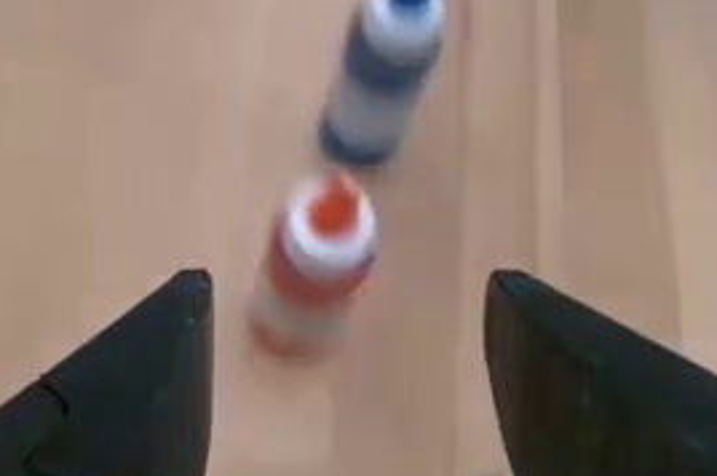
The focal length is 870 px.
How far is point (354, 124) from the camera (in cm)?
35.0
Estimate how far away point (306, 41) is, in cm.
41.2
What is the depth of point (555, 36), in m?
0.425
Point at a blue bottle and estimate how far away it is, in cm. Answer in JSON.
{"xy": [394, 44], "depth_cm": 30.6}
